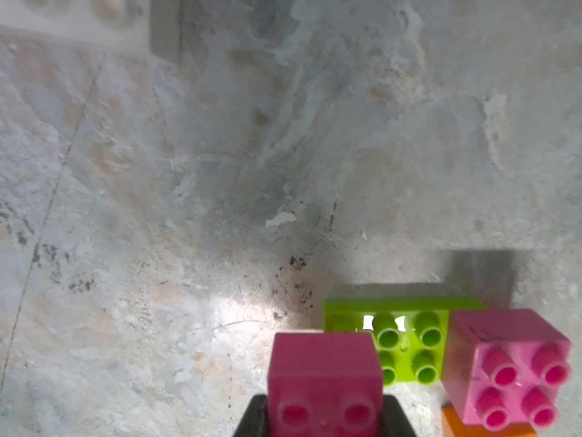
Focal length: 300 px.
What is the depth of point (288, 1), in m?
0.096
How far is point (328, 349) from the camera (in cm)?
10.4
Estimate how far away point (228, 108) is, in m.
0.104
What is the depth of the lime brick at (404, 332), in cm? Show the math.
Actual span ≈ 3.2 cm
Edge pixels: (404, 298), (405, 381)
Span in the image = √((405 - 404)² + (381 - 298)²) = 83 px
Distance from the camera = focal length × actual span / span in the image = 300 × 3.2 / 83 = 11.6 cm
